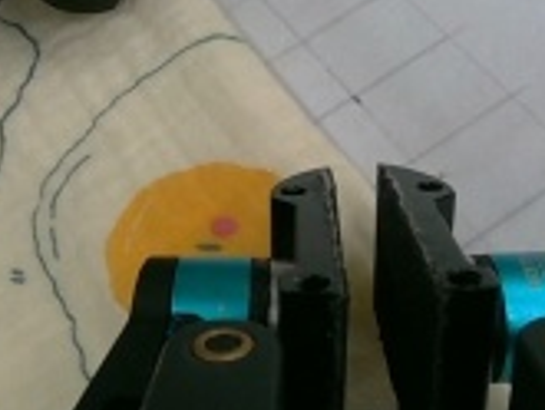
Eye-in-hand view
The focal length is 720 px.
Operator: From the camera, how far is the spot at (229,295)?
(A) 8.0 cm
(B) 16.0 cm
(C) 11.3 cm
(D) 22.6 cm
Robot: A
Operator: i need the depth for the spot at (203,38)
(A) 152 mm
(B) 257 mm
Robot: A
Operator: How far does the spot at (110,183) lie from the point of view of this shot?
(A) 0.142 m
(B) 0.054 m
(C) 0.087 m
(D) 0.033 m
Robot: A
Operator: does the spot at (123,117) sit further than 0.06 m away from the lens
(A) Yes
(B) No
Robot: A
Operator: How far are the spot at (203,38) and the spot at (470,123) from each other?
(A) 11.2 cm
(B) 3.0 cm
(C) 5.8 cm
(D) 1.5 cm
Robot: C
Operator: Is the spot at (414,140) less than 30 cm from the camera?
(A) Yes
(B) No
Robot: A
